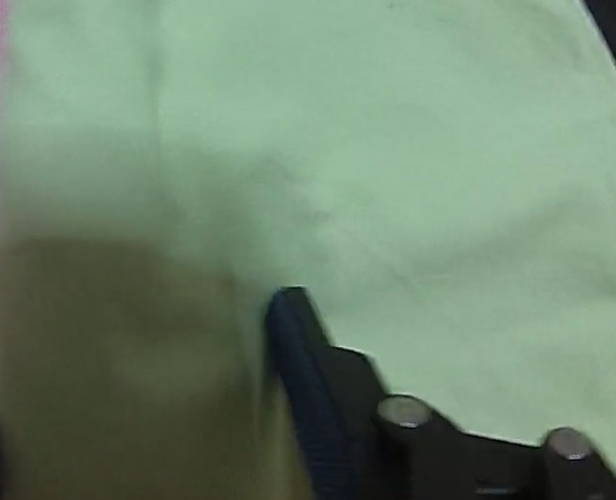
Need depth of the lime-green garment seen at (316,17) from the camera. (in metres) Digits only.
0.130
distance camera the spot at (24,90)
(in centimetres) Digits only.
9.3
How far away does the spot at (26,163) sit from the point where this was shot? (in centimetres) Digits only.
9.1
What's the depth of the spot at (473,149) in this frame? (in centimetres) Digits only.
14.9
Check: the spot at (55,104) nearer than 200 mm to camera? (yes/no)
yes
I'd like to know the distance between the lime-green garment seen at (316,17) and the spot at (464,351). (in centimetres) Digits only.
9.1
